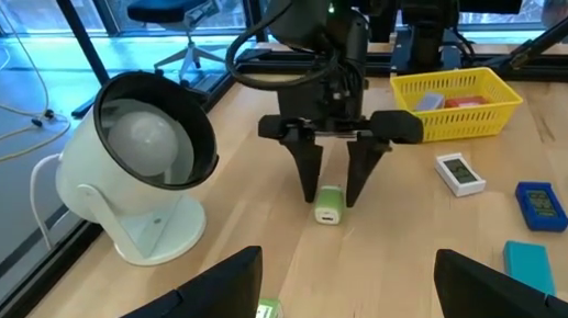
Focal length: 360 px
L/R of the teal block seen at (526, 264) w.r.t. gripper: right
fingertip-to-white lamp-like fixture seen at (138, 157) lateral offset (inches; positive means left): 6.4
lateral correction for the small green block seen at (270, 314): left
